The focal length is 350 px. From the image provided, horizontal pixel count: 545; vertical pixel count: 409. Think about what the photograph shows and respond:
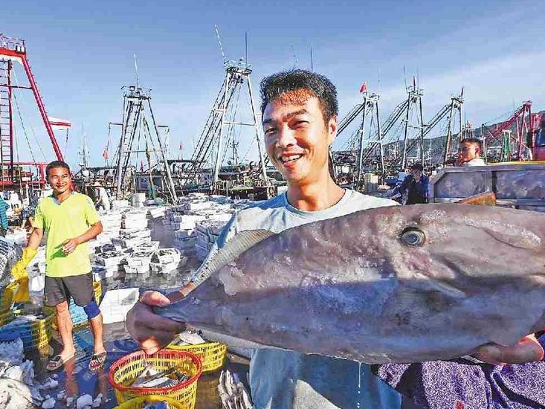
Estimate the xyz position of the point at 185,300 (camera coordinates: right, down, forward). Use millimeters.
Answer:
(-371, 408, 1445)

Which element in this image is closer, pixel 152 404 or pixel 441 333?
pixel 441 333

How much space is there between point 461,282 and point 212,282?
900 millimetres

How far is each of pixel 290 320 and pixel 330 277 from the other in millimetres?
217

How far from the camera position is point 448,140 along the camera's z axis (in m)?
35.6

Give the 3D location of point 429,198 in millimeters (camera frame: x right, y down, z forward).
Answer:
(3303, -105, 7695)

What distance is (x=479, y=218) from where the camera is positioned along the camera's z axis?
1.24m

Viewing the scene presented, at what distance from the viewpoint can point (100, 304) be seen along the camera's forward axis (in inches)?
223

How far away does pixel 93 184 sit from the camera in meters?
22.3

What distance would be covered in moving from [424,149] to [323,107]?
219 ft

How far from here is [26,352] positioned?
459 centimetres

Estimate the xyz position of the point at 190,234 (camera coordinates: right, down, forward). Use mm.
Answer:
(-2676, 986, 11164)

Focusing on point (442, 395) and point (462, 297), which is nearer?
point (462, 297)

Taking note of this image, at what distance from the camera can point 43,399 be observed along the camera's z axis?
3.60 meters

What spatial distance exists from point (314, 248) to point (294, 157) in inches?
21.9

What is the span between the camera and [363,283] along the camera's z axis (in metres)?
1.23

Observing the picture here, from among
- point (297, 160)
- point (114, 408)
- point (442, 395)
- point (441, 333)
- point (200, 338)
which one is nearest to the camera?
point (441, 333)

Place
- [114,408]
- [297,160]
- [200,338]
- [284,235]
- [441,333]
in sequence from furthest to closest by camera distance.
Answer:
1. [200,338]
2. [114,408]
3. [297,160]
4. [284,235]
5. [441,333]

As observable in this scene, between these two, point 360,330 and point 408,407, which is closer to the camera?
point 360,330

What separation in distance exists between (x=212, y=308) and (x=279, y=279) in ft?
1.03

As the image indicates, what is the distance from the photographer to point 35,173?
93.1 ft

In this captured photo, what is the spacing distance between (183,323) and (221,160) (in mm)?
25501

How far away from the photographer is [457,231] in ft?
4.03
